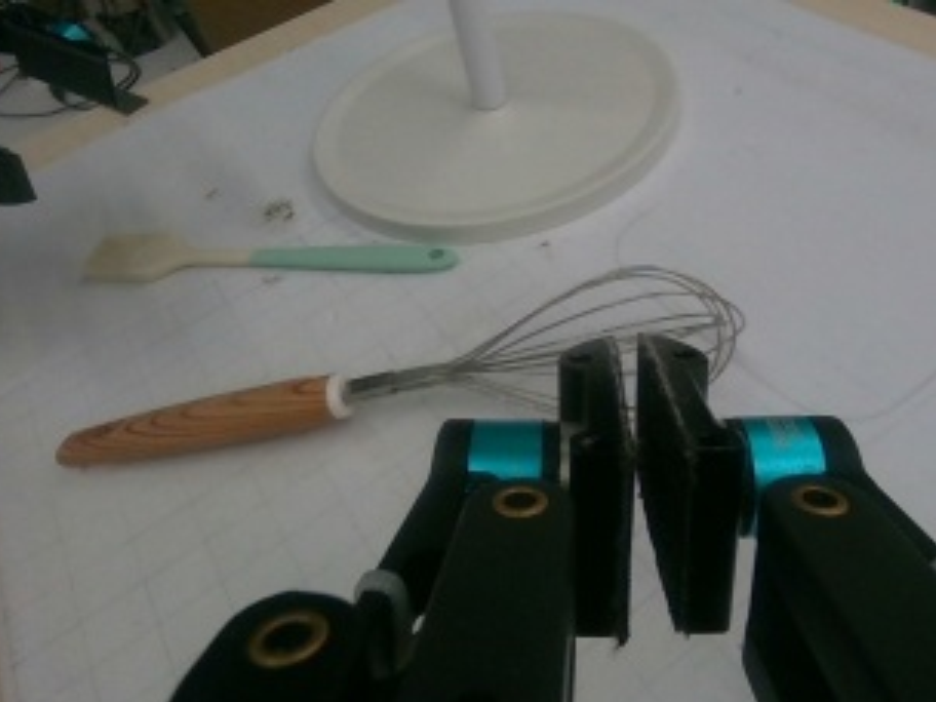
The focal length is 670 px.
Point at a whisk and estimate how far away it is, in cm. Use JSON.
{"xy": [635, 300], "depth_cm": 28.8}
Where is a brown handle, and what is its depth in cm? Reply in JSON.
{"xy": [278, 407], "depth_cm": 25.3}
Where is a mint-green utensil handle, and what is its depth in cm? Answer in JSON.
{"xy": [401, 257], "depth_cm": 31.9}
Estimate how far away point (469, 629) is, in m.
0.052
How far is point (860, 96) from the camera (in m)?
0.355
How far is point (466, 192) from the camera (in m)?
0.334
